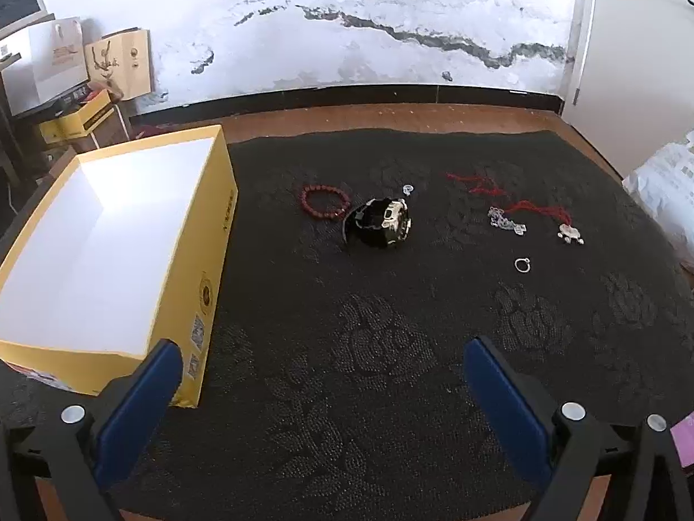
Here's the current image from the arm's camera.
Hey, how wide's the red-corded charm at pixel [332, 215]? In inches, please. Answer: 2.6
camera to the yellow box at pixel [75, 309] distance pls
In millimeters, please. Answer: 343
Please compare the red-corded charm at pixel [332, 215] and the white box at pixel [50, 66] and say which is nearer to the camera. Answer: red-corded charm
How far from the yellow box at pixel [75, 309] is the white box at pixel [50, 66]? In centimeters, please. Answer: 127.0
